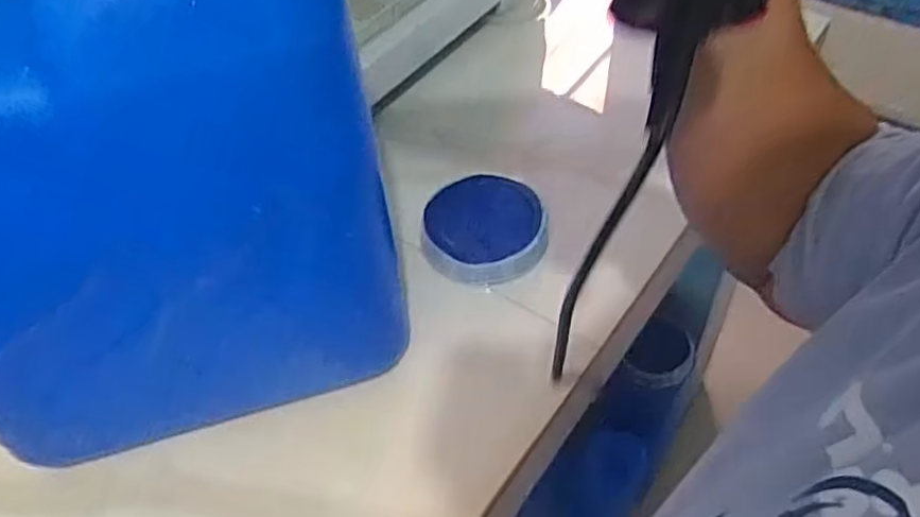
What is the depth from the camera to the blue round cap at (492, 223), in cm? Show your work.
Opposite edges: (422, 230), (548, 230)
Physical size across the view: about 12.0 cm
Apparent size = 548 - 422 = 126 px
Focal length: about 770 px
Depth = focal length * physical size / apparent size = 770 * 12.0 / 126 = 73.3 cm
